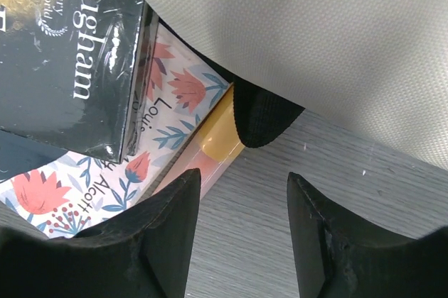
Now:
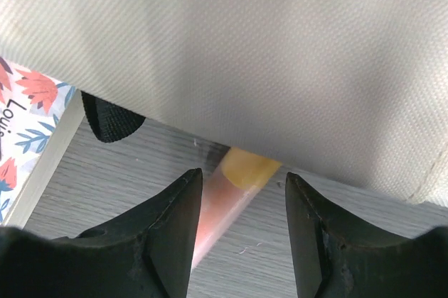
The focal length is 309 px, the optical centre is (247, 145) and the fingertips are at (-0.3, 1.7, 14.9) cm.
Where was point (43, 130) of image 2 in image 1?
[182, 128]
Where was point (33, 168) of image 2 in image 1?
[164, 163]
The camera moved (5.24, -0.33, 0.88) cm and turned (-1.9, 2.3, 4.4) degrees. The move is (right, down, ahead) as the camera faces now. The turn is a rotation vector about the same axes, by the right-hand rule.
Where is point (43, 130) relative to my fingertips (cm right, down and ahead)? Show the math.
Match in image 1: (182, 128)
Lens distortion: small
With the camera's turn undone = (182, 128) rotated by (1.9, -2.3, -4.4) degrees = (167, 123)
Shift in x = 167 - 43 = 124 px
Pixels from centre = 167 - 247 = -80 px
Depth = (focal length × move right - pixels from centre × move ahead) / shift = (309 × 5.24 - (-80) × 0.88) / 124 = (1619.16 - (-70.4)) / 124 = 1689.56 / 124 = 13.6 cm
Right of the camera = (x - centre x) × depth / focal length = (43 - 247) × 13.6 / 309 = -9.0 cm
Down from the camera = (y - centre y) × depth / focal length = (130 - 145) × 13.6 / 309 = -0.7 cm
From the fingertips = (right, down, depth) - fingertips = (-9.0, -0.7, 13.6) - (-0.3, 1.7, 14.9) = (-8.7, -2.4, -1.3) cm
Would the fingertips close on that exact spot? no
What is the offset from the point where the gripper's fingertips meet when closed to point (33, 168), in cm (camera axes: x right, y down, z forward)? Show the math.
Match in image 1: (164, 163)
Lens distortion: small
With the camera's turn undone = (164, 163) rotated by (1.9, -2.3, -4.4) degrees = (152, 160)
Shift in x = 152 - 33 = 119 px
Pixels from centre = 152 - 247 = -95 px
Depth = (focal length × move right - pixels from centre × move ahead) / shift = (309 × 5.24 - (-95) × 0.88) / 119 = (1619.16 - (-83.6)) / 119 = 1702.76 / 119 = 14.3 cm
Right of the camera ≈ -10.1 cm
Down from the camera ≈ 1.1 cm
From the fingertips = (right, down, depth) - fingertips = (-10.1, 1.1, 14.3) - (-0.3, 1.7, 14.9) = (-9.8, -0.6, -0.6) cm
Would the fingertips close on that exact spot? no
